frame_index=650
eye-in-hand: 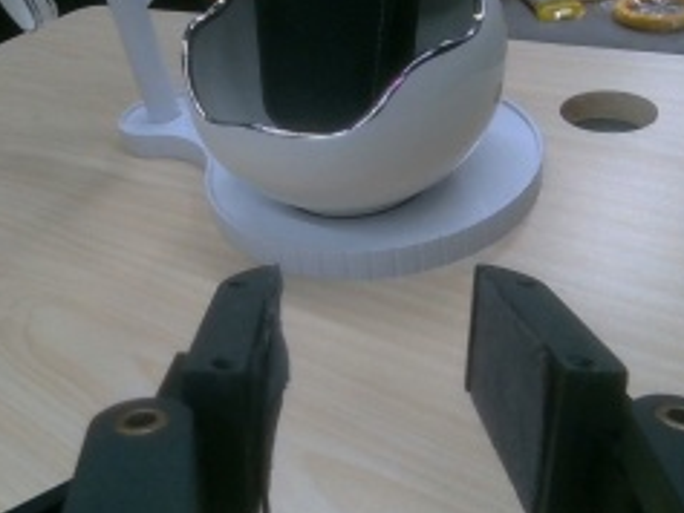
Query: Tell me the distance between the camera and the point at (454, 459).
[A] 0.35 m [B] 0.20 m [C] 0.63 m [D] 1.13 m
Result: [B]
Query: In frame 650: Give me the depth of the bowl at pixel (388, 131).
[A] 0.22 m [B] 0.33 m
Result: [A]
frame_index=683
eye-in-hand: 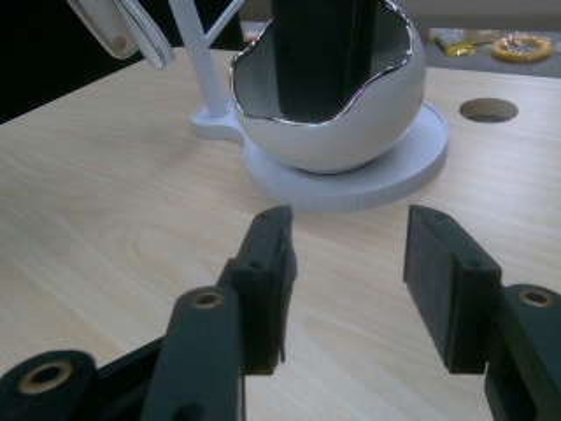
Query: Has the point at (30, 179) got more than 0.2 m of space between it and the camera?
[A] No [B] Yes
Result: [B]
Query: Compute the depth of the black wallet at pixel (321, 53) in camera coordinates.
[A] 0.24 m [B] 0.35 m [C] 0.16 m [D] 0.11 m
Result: [A]
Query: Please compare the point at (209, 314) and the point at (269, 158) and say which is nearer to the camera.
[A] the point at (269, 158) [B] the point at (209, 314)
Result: [B]
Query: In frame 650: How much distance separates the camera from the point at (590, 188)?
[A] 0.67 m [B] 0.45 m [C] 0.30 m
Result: [C]
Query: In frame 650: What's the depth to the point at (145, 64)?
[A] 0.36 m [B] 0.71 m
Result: [A]
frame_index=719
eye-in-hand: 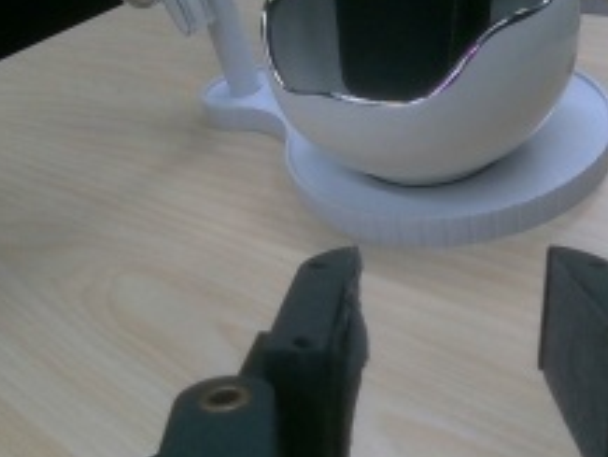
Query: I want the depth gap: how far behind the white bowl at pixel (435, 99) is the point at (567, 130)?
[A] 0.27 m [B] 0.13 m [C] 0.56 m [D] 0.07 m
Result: [D]
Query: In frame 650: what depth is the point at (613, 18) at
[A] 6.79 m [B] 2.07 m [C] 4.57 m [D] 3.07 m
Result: [B]
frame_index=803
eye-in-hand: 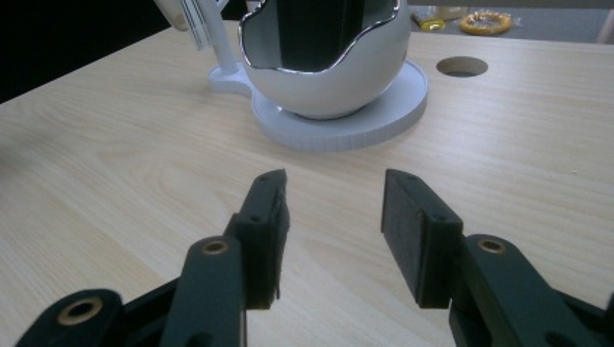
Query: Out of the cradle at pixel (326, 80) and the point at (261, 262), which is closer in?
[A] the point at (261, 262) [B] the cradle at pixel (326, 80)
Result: [A]
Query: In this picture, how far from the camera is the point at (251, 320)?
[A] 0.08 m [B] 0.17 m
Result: [B]
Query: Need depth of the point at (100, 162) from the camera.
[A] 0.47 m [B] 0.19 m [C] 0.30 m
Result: [C]
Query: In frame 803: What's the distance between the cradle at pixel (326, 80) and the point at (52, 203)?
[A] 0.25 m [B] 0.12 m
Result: [A]
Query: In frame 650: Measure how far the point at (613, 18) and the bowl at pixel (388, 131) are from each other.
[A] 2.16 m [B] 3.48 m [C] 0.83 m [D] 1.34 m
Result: [A]
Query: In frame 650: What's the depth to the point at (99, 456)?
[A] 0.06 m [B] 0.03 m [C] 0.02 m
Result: [A]
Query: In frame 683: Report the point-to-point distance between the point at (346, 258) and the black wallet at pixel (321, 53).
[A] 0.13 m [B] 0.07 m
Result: [A]
